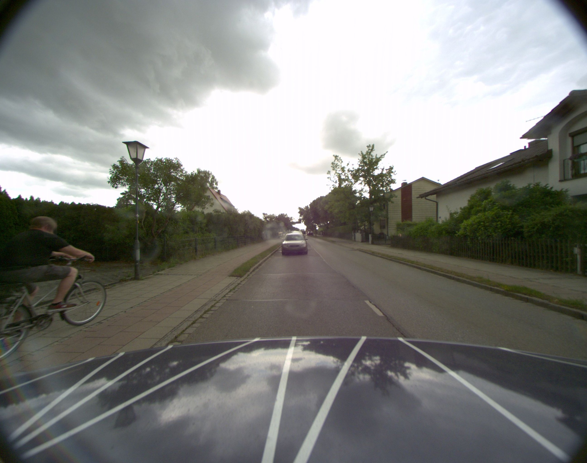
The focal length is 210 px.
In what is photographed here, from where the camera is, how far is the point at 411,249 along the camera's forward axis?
14.3m

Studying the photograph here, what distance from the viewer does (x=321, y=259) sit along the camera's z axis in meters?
11.9

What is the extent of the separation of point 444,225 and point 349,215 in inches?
608

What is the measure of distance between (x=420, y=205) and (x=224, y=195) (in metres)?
36.6

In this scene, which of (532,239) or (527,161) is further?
(527,161)

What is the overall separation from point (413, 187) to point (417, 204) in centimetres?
239

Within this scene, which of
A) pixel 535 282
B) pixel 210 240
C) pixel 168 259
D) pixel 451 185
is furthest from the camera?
pixel 451 185

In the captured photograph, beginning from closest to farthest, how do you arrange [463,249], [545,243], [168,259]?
[545,243] < [168,259] < [463,249]

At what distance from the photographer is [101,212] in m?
9.54

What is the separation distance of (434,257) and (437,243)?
1109 mm

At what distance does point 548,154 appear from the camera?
9779mm

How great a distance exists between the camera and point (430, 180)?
28150mm

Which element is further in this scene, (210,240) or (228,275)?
(210,240)

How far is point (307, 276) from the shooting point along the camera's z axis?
25.0 ft

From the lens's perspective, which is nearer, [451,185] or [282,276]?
[282,276]

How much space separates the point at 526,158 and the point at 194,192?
1806 cm

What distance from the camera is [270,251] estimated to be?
51.3ft

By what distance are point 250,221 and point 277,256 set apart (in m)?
10.9

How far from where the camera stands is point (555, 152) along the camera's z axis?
948 centimetres

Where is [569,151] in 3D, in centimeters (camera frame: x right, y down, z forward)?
(1240, -372, 929)

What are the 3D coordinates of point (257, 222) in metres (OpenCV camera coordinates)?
(-4.57, -1.36, 25.49)

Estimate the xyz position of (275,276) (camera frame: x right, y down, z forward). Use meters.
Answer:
(-0.72, 1.60, 7.67)

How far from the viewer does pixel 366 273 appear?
786 centimetres
